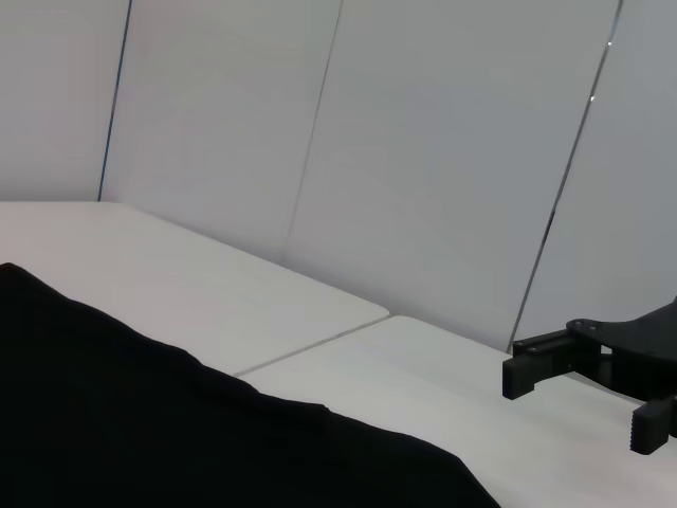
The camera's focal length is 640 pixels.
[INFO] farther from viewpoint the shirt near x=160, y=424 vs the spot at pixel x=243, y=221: spot at pixel x=243, y=221
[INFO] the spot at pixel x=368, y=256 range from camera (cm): 99.0
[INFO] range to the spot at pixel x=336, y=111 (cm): 98.1
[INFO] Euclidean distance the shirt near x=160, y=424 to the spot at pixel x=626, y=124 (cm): 66.6
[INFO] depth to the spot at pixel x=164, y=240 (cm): 101.8
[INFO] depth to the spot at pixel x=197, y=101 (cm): 108.4
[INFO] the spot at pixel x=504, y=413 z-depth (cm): 68.4
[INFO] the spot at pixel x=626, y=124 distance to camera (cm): 81.8
